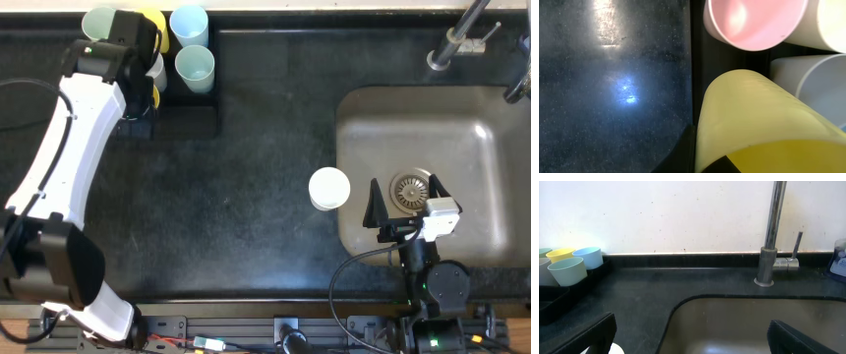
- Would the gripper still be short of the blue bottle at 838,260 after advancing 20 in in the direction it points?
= no
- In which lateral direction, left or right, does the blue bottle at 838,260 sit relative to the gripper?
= right
